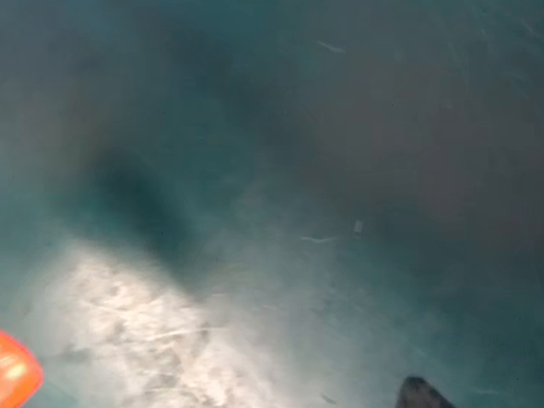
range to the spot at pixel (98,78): 0.22 m
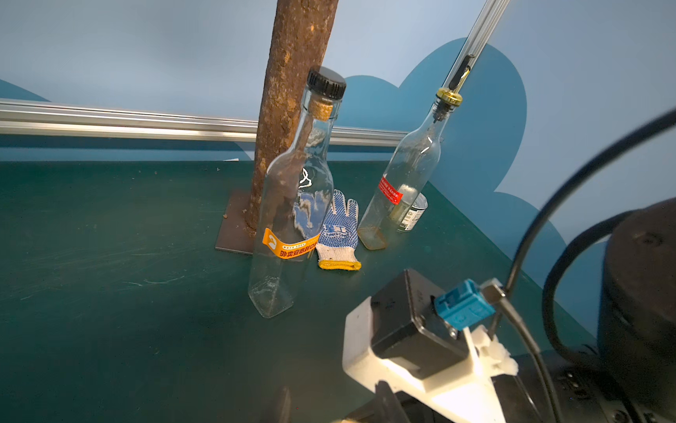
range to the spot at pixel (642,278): 0.09 m
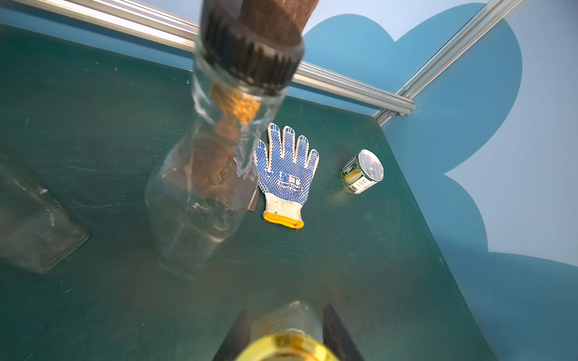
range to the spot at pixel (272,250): 0.32 m
